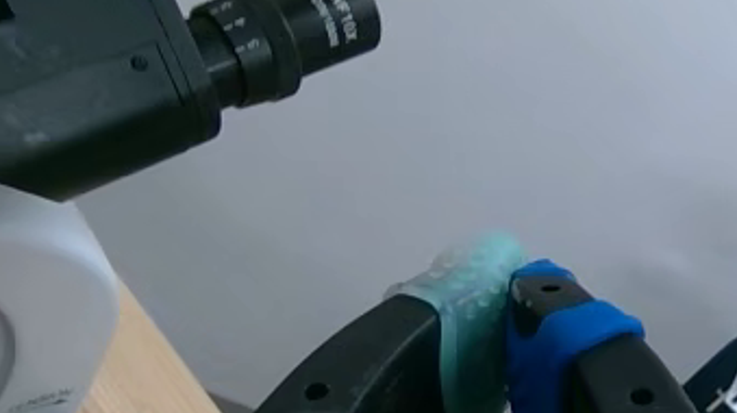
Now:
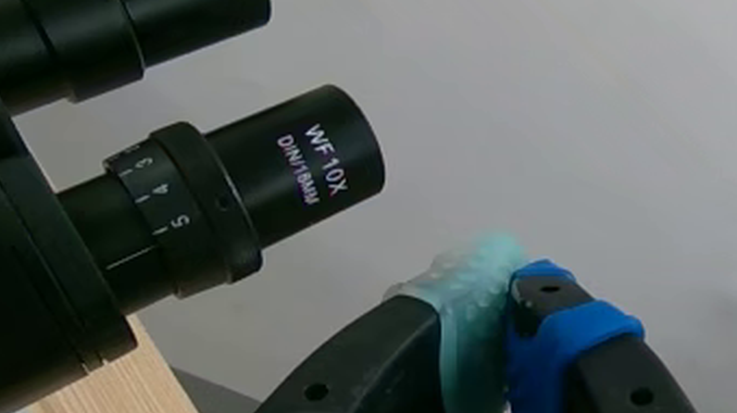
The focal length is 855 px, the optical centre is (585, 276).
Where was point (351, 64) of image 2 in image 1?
hidden
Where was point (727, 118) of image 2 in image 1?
[626, 97]
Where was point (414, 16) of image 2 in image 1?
out of view
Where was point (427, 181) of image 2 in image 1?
[347, 159]
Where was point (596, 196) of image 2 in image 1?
[508, 172]
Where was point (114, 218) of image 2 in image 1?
[208, 39]
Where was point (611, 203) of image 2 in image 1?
[522, 178]
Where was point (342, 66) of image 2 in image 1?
hidden
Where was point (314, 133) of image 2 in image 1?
out of view
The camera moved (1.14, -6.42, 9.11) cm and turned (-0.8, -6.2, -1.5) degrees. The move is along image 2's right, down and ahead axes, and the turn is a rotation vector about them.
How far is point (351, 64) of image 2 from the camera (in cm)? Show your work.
In image 1: hidden, so can't triangulate
Depth by eye ≈ 104.3 cm
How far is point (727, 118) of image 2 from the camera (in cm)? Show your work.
In image 1: (626, 97)
Lens distortion: small
Corrected for the turn = (626, 97) rotated by (0.8, 6.2, 1.5) degrees = (725, 85)
Shift in y = 85 - 118 = -33 px
Pixels from centre = 85 - 276 = -191 px
Depth = (focal length * move down - pixels from centre * move ahead) / shift = (855 * (-6.42) - (-191) * 9.11) / (-33) = (-5489.1 - (-1740.01)) / (-33) = -3749.09 / (-33) = 113.6 cm
